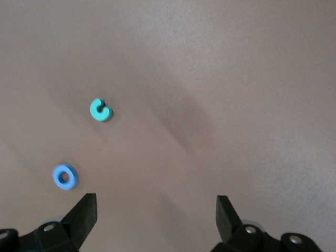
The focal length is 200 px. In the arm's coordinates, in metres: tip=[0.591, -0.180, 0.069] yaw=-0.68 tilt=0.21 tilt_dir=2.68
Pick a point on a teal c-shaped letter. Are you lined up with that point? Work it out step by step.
Teal c-shaped letter: pixel (100, 110)
Going straight down, the gripper lands at: (173, 173)
Error right in the image ≈ -0.088 m
Error up in the image ≈ 0.073 m
Image right, in the arm's axes = (cos(yaw), sin(yaw)) = (cos(-0.68), sin(-0.68)) = (0.778, -0.629)
Image up, in the arm's axes = (-sin(yaw), cos(yaw)) = (0.629, 0.778)
Move = error right × image right + error up × image up = -0.088 × (0.778, -0.629) + 0.073 × (0.629, 0.778) = (-0.023, 0.112) m
Target = tip + move = (0.591, -0.180) + (-0.023, 0.112) = (0.568, -0.068) m
Length of the move = √((-0.023)² + 0.112²) = 0.114 m
Lined up (within 0.02 m)? 0.114 ≥ 0.02, so no
